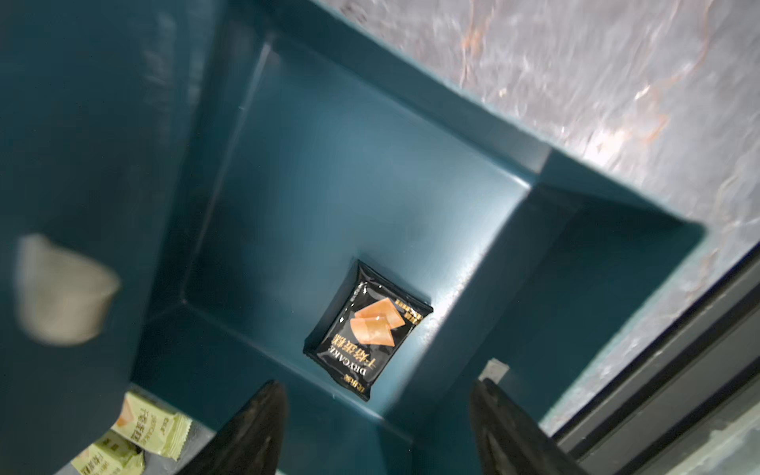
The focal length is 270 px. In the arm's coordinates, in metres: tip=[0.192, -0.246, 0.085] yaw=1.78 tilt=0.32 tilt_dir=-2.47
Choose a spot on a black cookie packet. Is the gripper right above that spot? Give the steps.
Black cookie packet: at (376, 320)
Where the gripper would land: (393, 311)
Gap right in the image ≈ -0.010 m
Gap up in the image ≈ -0.006 m
Image right, in the arm's axes = (cos(yaw), sin(yaw)) = (cos(1.78), sin(1.78)) = (-0.208, 0.978)
Image up, in the arm's axes = (-sin(yaw), cos(yaw)) = (-0.978, -0.208)
Move = gap right · image right + gap up · image up = -0.010 · (-0.208, 0.978) + (-0.006) · (-0.978, -0.208) = (0.008, -0.009) m
Target = tip + move = (0.192, -0.246) + (0.008, -0.009) = (0.200, -0.255) m
Length of the move = √(0.008² + (-0.009)²) = 0.012 m
Lined up (within 0.02 m)? 0.012 < 0.02, so yes
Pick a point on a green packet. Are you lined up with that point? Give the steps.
Green packet: at (154, 428)
Where the gripper would land: (393, 311)
Gap right in the image ≈ -0.190 m
Gap up in the image ≈ -0.108 m
Image right, in the arm's axes = (cos(yaw), sin(yaw)) = (cos(1.78), sin(1.78)) = (-0.208, 0.978)
Image up, in the arm's axes = (-sin(yaw), cos(yaw)) = (-0.978, -0.208)
Move = gap right · image right + gap up · image up = -0.190 · (-0.208, 0.978) + (-0.108) · (-0.978, -0.208) = (0.145, -0.163) m
Target = tip + move = (0.192, -0.246) + (0.145, -0.163) = (0.337, -0.409) m
Length of the move = √(0.145² + (-0.163)²) = 0.218 m
Lined up (within 0.02 m)? 0.218 ≥ 0.02, so no
